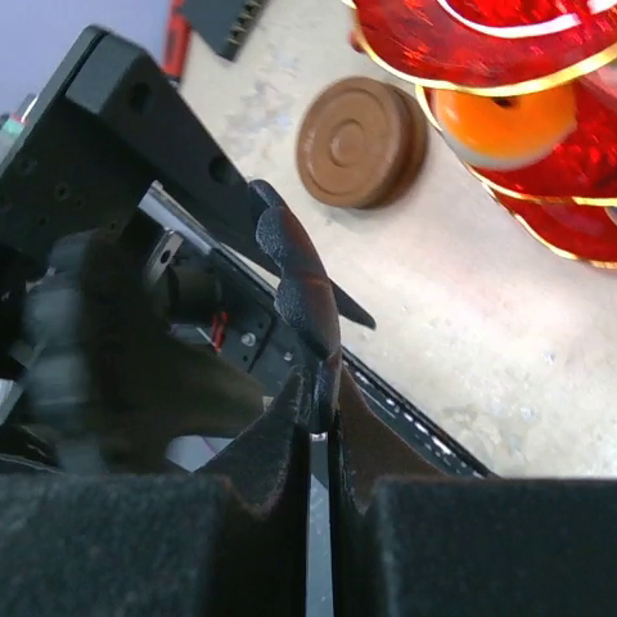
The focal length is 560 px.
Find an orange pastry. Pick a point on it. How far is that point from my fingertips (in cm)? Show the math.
Where the fingertips would meet: at (319, 374), depth ≈ 15.0 cm
Orange pastry: at (501, 131), depth ≈ 26.7 cm
Ahead = object depth - fingertip depth = 26.7 - 15.0 = 11.7 cm
Right of the fingertips ≈ 8.6 cm
Down from the fingertips ≈ -10.5 cm
Distance = sqrt(ahead^2 + right^2 + down^2) = sqrt(11.7^2 + 8.6^2 + (-10.5)^2) = 17.9 cm
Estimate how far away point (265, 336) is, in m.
0.570
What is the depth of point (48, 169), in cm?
14.6
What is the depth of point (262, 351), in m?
0.574
